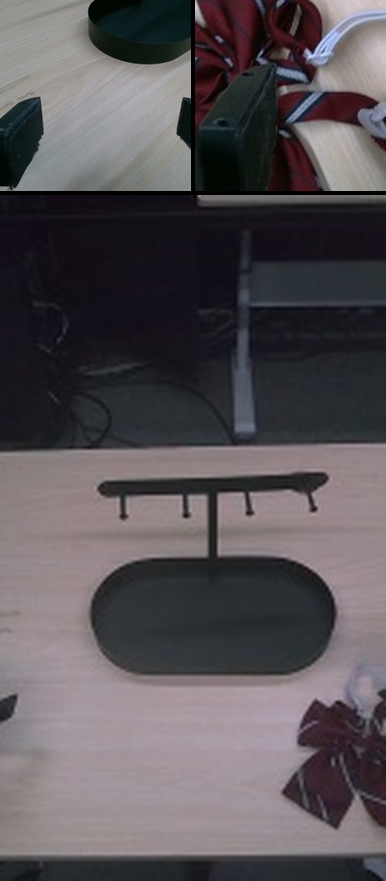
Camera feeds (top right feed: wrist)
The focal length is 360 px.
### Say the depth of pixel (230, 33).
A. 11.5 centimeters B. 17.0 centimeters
B

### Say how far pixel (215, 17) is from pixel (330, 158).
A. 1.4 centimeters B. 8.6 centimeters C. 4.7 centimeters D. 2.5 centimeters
B

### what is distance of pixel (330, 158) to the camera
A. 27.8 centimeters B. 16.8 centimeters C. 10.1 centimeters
B

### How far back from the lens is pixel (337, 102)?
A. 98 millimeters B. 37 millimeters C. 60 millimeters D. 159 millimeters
D

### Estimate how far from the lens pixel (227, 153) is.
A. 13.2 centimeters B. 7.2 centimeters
B

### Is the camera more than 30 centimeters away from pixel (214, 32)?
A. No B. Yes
A

